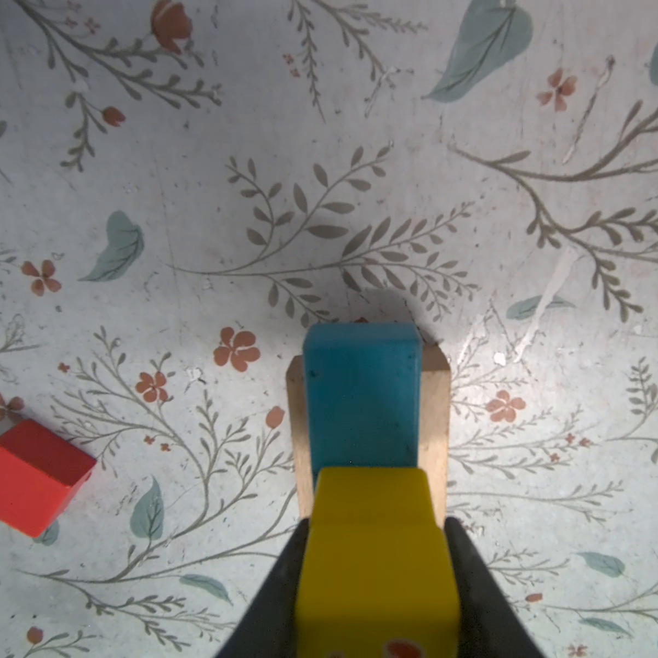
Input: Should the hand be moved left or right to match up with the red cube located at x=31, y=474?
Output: Left
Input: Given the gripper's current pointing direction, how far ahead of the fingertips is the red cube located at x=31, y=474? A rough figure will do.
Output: Around 4 cm
